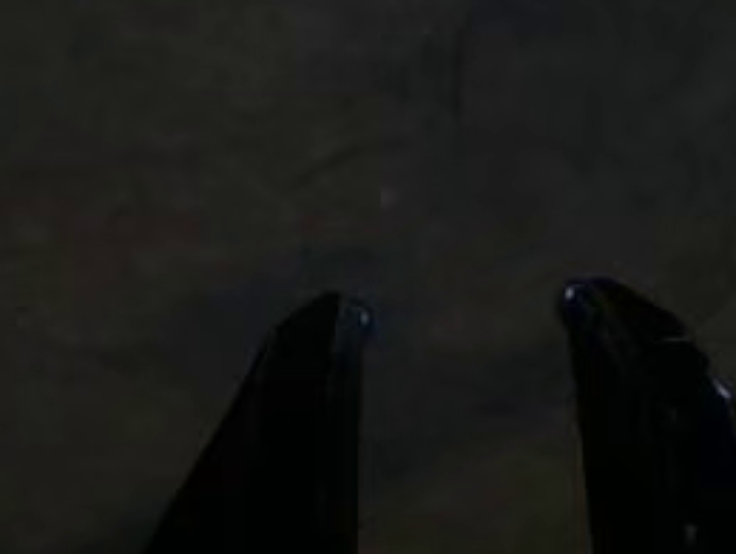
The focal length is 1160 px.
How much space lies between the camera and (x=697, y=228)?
272 millimetres

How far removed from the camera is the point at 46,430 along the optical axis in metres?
0.328

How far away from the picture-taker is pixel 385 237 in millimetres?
266

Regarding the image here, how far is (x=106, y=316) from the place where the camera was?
286mm

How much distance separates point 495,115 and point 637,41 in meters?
0.032

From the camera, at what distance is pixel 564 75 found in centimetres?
22.8

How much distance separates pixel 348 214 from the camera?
258mm

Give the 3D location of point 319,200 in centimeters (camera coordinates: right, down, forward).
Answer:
(-1.0, -1.7, 25.4)

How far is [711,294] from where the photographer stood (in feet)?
0.971

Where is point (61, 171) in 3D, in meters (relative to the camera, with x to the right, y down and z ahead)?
(-0.064, -0.022, 0.245)

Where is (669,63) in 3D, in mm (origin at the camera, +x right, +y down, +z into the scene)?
(60, -42, 228)

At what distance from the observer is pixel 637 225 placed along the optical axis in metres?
0.269

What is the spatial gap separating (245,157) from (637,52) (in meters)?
0.083

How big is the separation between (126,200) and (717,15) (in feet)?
0.421

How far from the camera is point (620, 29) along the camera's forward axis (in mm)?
219

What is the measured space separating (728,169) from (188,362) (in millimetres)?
142

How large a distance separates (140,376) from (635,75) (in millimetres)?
152
